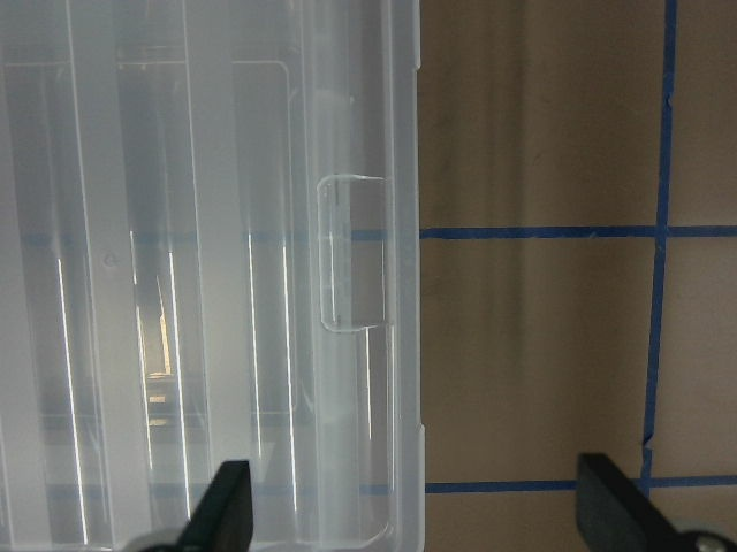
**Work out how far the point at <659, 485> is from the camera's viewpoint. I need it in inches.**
20.2

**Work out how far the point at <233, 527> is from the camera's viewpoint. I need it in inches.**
5.0

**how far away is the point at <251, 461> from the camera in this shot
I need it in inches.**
19.1

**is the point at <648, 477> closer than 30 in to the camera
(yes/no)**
Yes

